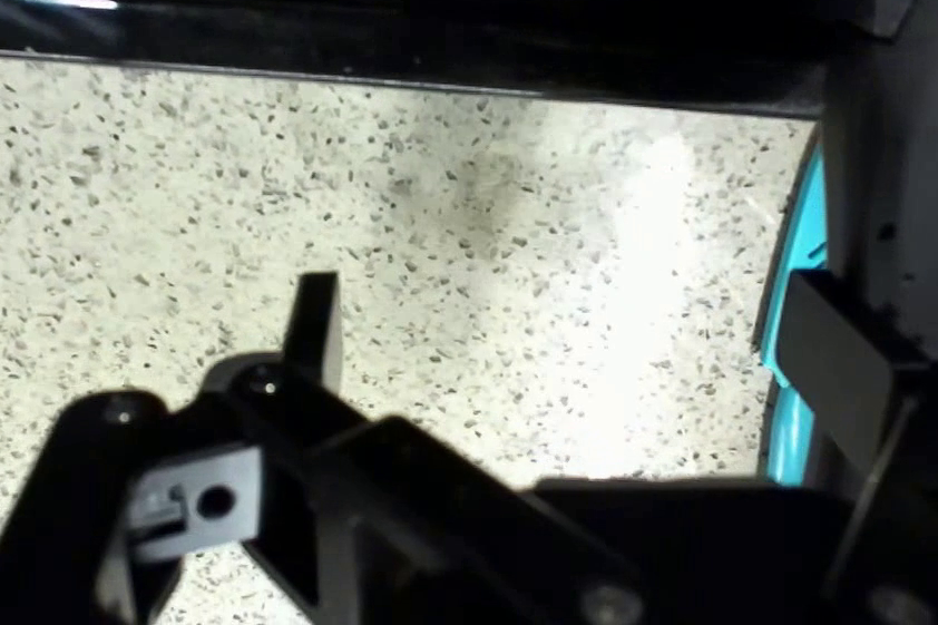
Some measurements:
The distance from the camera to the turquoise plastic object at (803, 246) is 272 mm.
